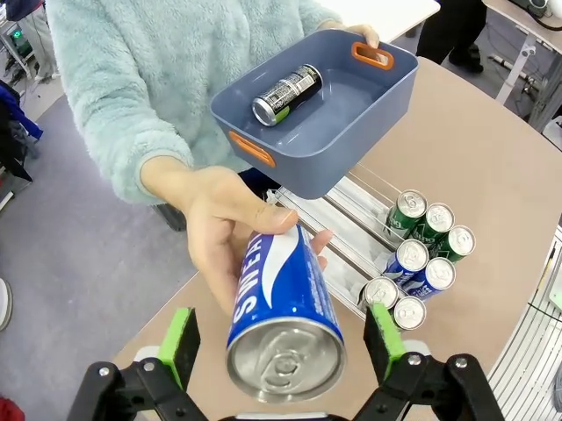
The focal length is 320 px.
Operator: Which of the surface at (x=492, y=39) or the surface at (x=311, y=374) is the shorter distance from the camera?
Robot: That would be the surface at (x=311, y=374).
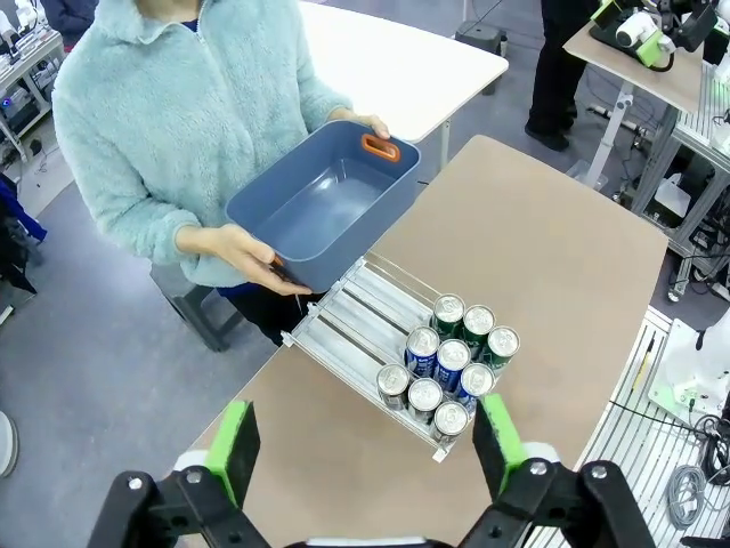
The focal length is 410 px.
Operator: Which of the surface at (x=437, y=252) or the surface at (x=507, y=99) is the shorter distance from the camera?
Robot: That would be the surface at (x=437, y=252).
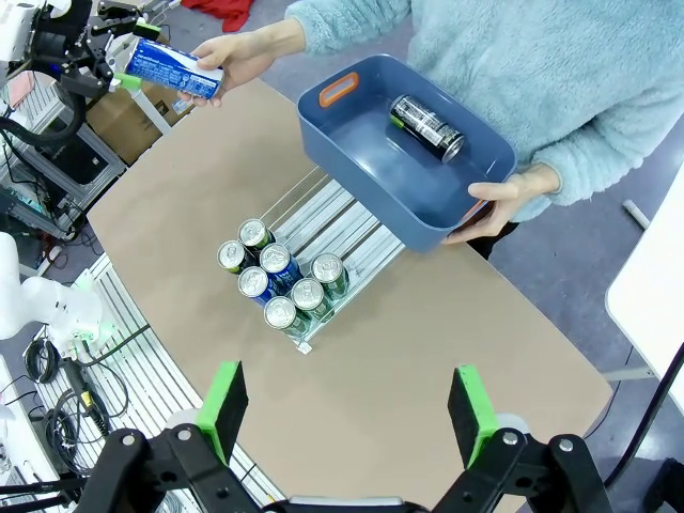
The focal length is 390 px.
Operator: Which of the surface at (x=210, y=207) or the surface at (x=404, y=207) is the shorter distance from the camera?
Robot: That would be the surface at (x=404, y=207).
